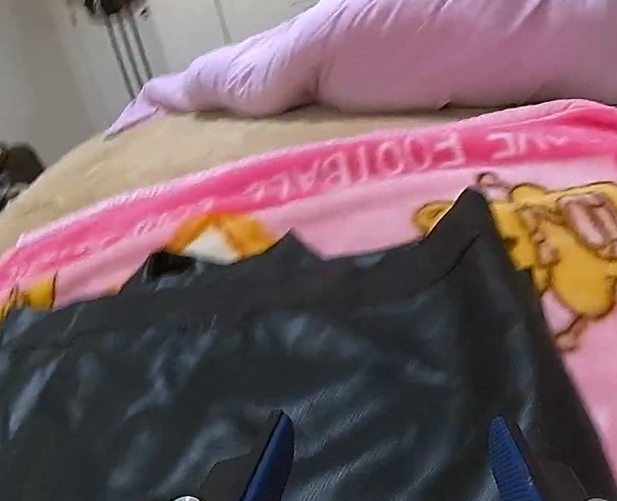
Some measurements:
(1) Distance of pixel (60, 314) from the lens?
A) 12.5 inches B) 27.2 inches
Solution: A
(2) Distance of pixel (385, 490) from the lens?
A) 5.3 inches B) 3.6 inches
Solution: A
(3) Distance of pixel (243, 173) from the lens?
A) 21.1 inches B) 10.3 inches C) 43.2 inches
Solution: A
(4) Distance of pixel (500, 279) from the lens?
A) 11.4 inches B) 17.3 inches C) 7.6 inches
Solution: C
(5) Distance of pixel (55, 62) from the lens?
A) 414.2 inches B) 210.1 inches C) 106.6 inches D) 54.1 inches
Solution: C
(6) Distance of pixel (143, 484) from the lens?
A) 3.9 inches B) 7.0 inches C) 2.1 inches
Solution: B
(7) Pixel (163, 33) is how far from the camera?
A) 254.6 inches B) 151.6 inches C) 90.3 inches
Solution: C
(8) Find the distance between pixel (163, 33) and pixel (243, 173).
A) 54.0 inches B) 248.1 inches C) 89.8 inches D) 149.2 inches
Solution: C
